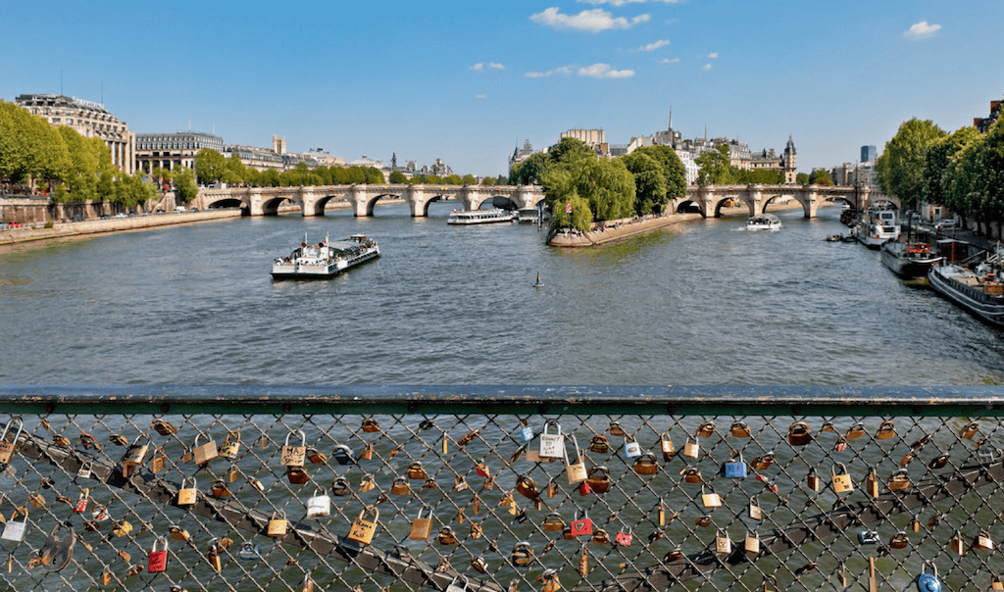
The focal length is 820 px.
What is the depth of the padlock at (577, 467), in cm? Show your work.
Edge pixels: (570, 433), (582, 482)
True size ~ 17.2 cm
Size in the image = sqrt((582 - 570)**2 + (482 - 433)**2) = 50 px
Depth = focal length * true size / size in the image = 820 * 17.2 / 50 = 282.1 cm
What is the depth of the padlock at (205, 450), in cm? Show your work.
Edge pixels: (205, 431), (205, 463)
True size ~ 11.2 cm
Size in the image = 463 - 431 = 32 px
Depth = focal length * true size / size in the image = 820 * 11.2 / 32 = 287.0 cm
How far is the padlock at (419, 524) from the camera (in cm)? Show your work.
Edge pixels: (429, 508), (422, 540)
True size ~ 11.5 cm
Size in the image = sqrt((429 - 422)**2 + (540 - 508)**2) = 33 px
Depth = focal length * true size / size in the image = 820 * 11.5 / 33 = 285.8 cm
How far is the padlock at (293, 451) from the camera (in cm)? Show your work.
Edge pixels: (300, 429), (296, 466)
True size ~ 13.1 cm
Size in the image = sqrt((300 - 296)**2 + (466 - 429)**2) = 37 px
Depth = focal length * true size / size in the image = 820 * 13.1 / 37 = 290.3 cm
